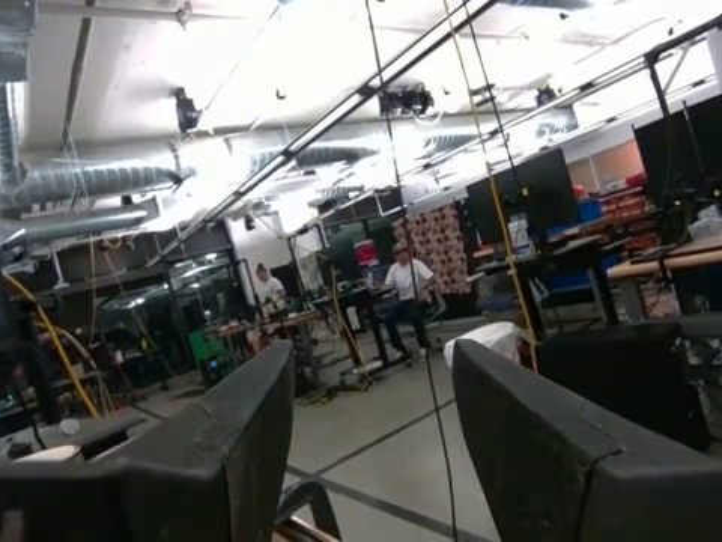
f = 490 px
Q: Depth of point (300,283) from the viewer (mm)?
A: Somewhere near 5377 mm.
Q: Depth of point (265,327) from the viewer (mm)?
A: Somewhere near 5054 mm.
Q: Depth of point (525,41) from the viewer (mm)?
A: Somewhere near 4627 mm.
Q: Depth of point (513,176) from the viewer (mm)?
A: Somewhere near 2820 mm.
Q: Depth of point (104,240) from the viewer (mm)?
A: Somewhere near 5213 mm.
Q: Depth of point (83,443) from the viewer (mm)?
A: Somewhere near 1009 mm.
